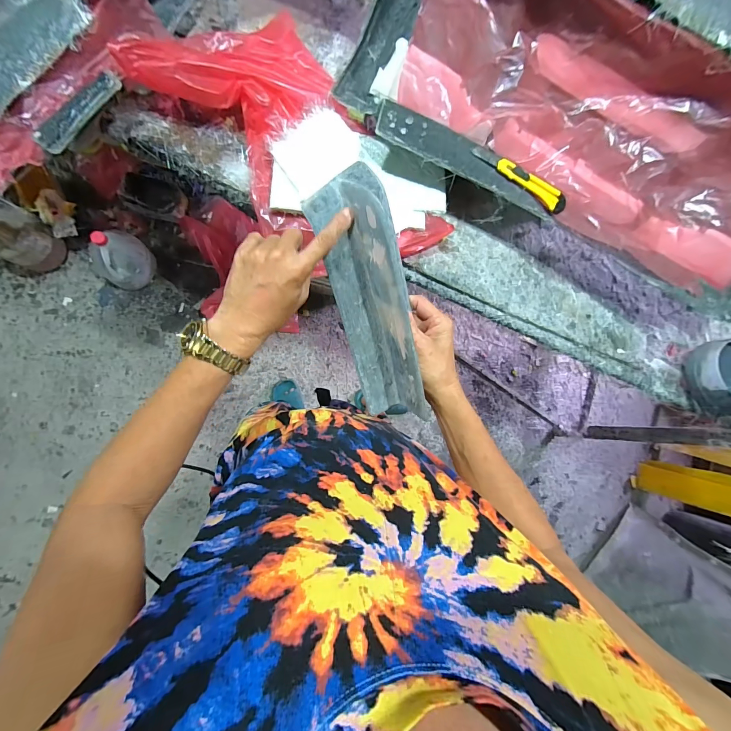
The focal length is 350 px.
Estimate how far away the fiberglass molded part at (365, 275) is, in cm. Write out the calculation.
Opposite edges: (344, 170), (424, 419)
Physical span across the line of sight ≈ 28.5 cm
Span in the image = √((424 − 344)² + (419 − 170)²) = 262 px
Depth = focal length × physical span ÷ span in the image = 350 × 28.5 ÷ 262 = 38.1 cm
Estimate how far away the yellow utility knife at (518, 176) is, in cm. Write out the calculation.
Opposite edges: (477, 145), (562, 211)
Physical span across the line of sight ≈ 19.8 cm
Span in the image = √((562 − 477)² + (211 − 145)²) = 108 px
Depth = focal length × physical span ÷ span in the image = 350 × 19.8 ÷ 108 = 64.2 cm
